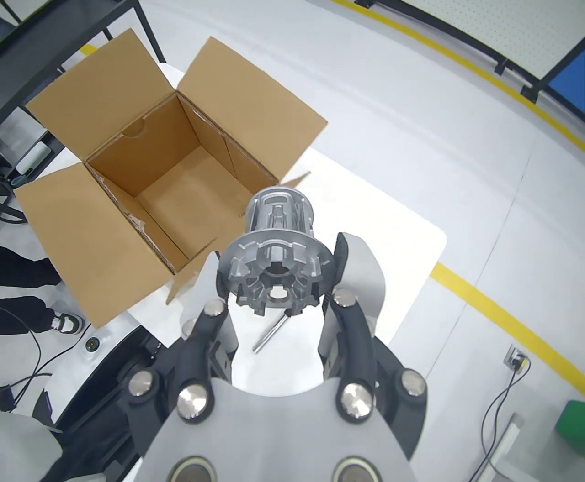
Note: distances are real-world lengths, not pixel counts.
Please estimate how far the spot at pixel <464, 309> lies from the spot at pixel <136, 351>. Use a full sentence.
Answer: A string stretched from the spot at pixel <464, 309> to the spot at pixel <136, 351> would measure 58.5 inches.
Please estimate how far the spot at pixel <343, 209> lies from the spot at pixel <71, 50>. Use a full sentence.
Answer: A string stretched from the spot at pixel <343, 209> to the spot at pixel <71, 50> would measure 35.3 inches.
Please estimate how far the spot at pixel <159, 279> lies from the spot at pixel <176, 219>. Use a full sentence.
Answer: A string stretched from the spot at pixel <159, 279> to the spot at pixel <176, 219> would measure 9.3 inches.
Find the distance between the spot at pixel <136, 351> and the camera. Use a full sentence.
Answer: The photo places the spot at pixel <136, 351> at a depth of 30.5 inches.
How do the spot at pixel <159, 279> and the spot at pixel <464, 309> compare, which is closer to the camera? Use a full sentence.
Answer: Comparing the spot at pixel <159, 279> and the spot at pixel <464, 309>, the smaller distance from the camera belongs to the spot at pixel <159, 279>.
